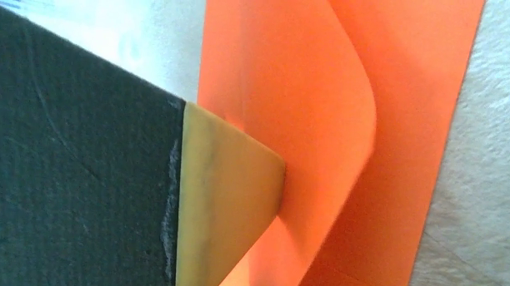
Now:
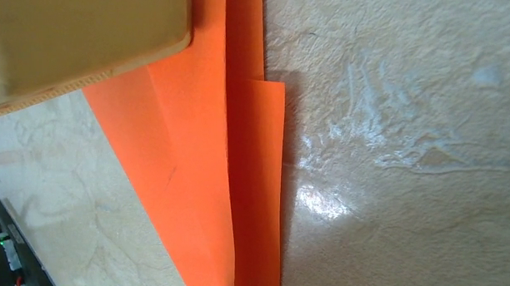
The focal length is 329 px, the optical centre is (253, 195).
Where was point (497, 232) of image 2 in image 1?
out of view
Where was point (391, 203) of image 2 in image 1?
out of view
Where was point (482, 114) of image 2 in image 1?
out of view
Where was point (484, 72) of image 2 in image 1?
out of view
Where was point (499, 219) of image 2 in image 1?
out of view
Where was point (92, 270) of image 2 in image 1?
out of view
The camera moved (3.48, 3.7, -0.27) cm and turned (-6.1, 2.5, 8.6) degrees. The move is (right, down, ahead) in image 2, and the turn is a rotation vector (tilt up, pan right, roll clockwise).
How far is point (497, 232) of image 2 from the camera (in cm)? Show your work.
In image 1: out of view, so can't triangulate
Estimated depth ≈ 5.3 cm
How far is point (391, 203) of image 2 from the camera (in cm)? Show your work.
In image 1: out of view, so can't triangulate
Estimated depth ≈ 6.4 cm
